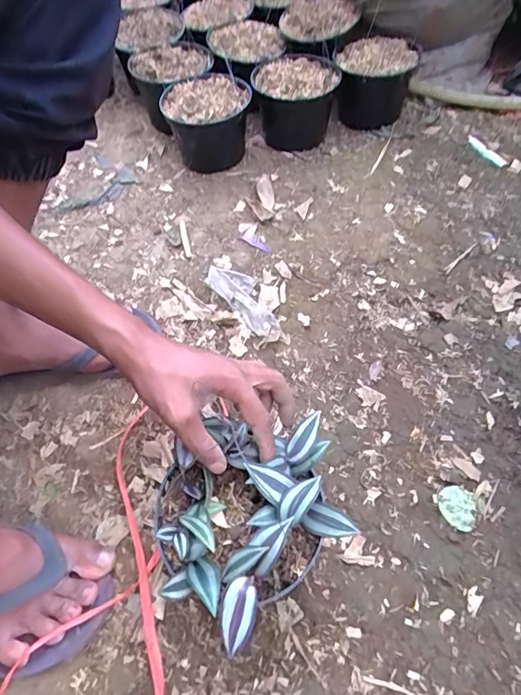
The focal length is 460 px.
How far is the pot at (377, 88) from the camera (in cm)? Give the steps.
Edges: (377, 35), (377, 129)
Actual span ≈ 16.9 cm
Span in the image = 129 − 35 = 94 px
Depth = focal length × actual span ÷ span in the image = 460 × 16.9 ÷ 94 = 82.7 cm
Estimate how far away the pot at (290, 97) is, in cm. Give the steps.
Edges: (296, 54), (296, 152)
Actual span ≈ 17.1 cm
Span in the image = 152 − 54 = 98 px
Depth = focal length × actual span ÷ span in the image = 460 × 17.1 ÷ 98 = 80.3 cm
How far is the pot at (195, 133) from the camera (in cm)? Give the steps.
Edges: (209, 73), (209, 174)
Actual span ≈ 17.5 cm
Span in the image = 174 − 73 = 101 px
Depth = focal length × actual span ÷ span in the image = 460 × 17.5 ÷ 101 = 79.7 cm
